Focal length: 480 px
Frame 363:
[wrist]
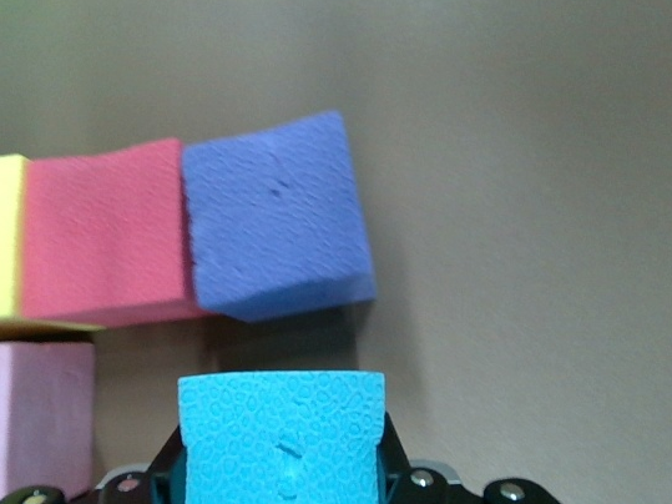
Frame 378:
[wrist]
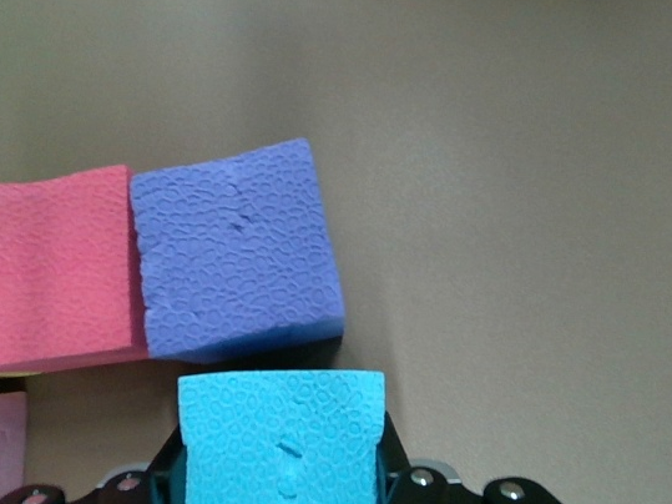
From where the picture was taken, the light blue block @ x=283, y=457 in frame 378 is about 13 cm away.
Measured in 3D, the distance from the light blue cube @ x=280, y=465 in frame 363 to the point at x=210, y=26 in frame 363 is 22 cm.
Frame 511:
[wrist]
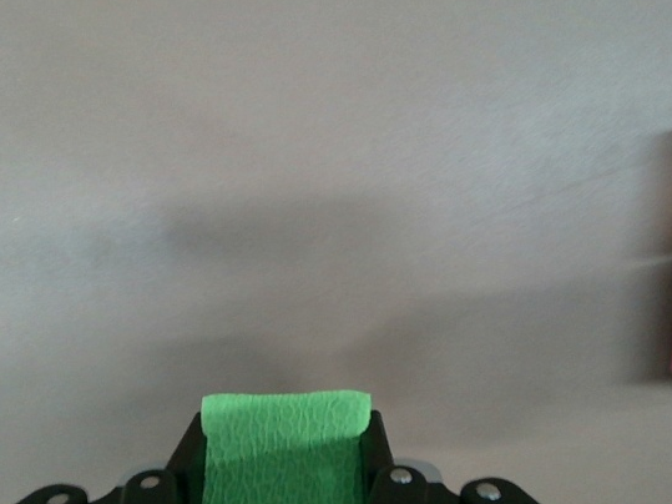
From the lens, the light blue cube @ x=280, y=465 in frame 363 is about 13 cm away.
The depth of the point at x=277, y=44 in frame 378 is 23 cm.
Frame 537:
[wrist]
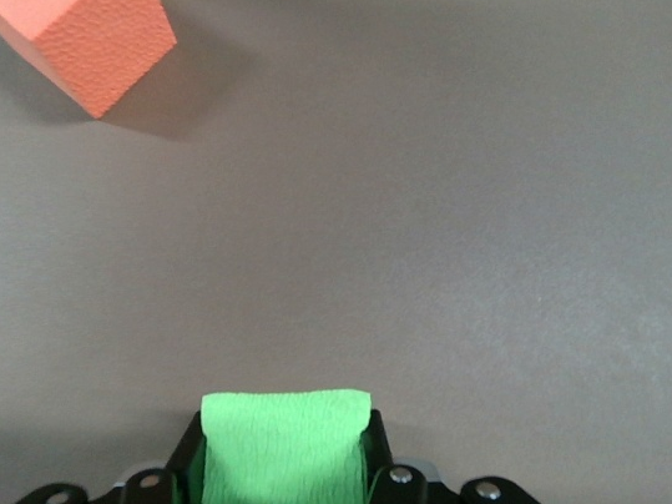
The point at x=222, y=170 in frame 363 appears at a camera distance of 16 cm.
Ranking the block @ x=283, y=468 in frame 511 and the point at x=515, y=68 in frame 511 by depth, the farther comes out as the point at x=515, y=68 in frame 511.
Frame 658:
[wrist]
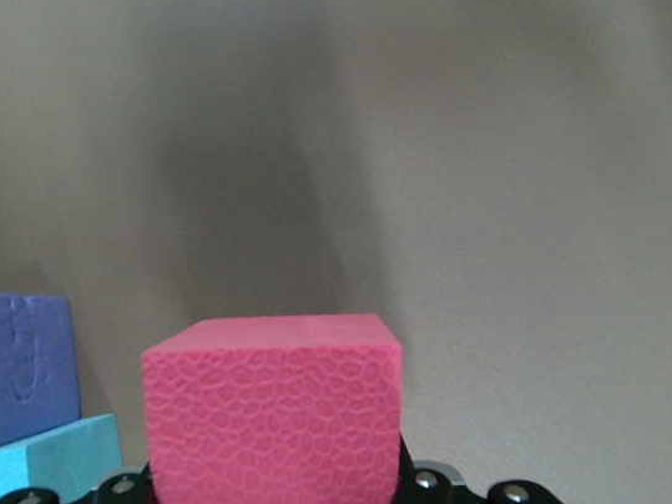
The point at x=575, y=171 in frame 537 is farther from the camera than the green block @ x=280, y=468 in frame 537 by 11 cm.
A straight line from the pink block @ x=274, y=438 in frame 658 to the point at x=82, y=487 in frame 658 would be 13 cm long.
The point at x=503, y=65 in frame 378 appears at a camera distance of 23 cm.
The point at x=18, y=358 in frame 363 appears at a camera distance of 17 cm.
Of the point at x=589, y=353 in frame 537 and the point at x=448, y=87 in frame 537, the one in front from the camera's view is the point at x=589, y=353 in frame 537.
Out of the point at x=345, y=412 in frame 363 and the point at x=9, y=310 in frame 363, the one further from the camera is the point at x=9, y=310 in frame 363.
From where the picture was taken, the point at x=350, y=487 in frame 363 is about 13 cm away.
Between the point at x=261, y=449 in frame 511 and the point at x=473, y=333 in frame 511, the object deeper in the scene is the point at x=473, y=333 in frame 511.
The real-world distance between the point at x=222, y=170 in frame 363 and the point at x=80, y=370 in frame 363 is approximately 11 cm.
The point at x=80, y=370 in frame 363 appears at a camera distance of 20 cm.
